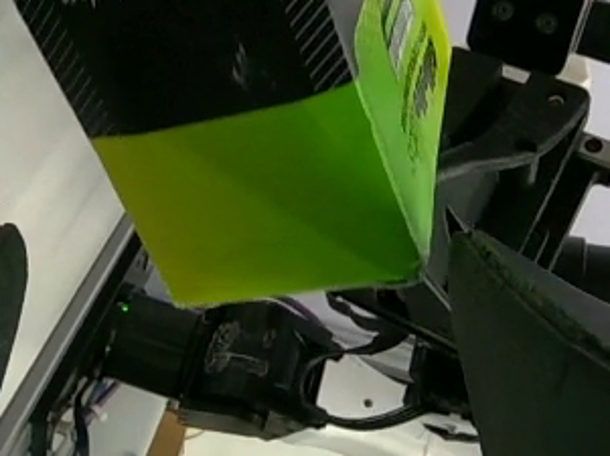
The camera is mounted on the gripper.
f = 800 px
the spot at (604,359) depth value - 3.5 inches.
depth to the spot at (596,112) - 28.4 inches.
the spot at (487,357) distance from lens - 5.0 inches.
nearer item, the spot at (489,203) vs the spot at (128,21) - The spot at (128,21).
the spot at (459,23)/the spot at (213,45) closer to camera - The spot at (213,45).
distance from the spot at (213,45) to the spot at (487,357) - 2.7 inches.
